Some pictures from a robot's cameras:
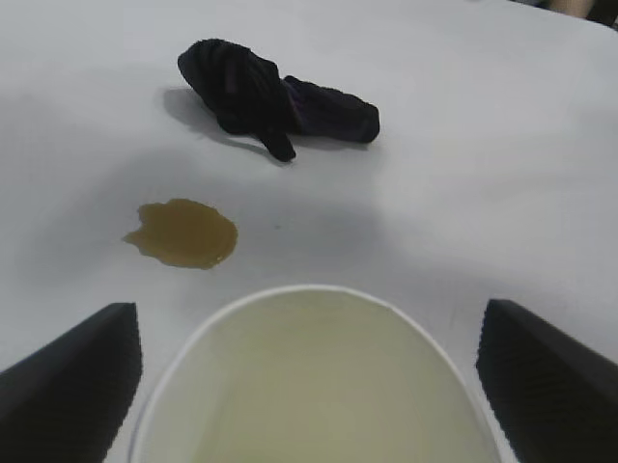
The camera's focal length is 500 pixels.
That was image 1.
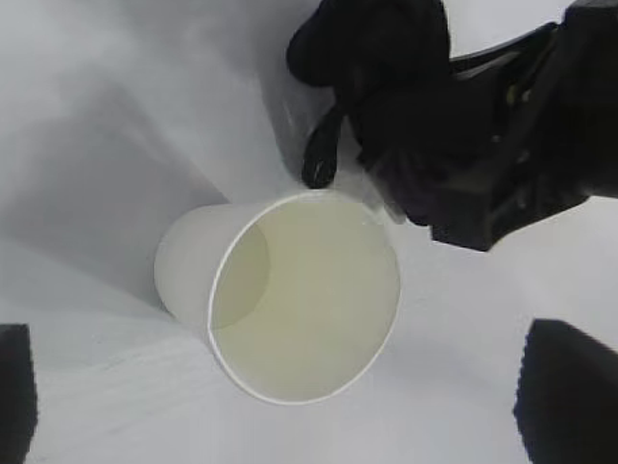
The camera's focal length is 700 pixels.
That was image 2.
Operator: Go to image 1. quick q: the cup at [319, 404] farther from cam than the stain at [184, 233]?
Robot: no
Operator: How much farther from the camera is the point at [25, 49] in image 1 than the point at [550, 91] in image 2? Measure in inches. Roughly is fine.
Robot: 4 in
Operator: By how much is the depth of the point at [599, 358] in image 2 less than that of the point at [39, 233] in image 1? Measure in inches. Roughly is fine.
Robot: 4 in
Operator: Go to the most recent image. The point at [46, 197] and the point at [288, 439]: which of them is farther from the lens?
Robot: the point at [288, 439]
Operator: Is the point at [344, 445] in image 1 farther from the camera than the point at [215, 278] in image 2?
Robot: no
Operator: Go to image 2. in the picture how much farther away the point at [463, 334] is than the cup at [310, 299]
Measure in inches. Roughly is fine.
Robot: roughly 3 in
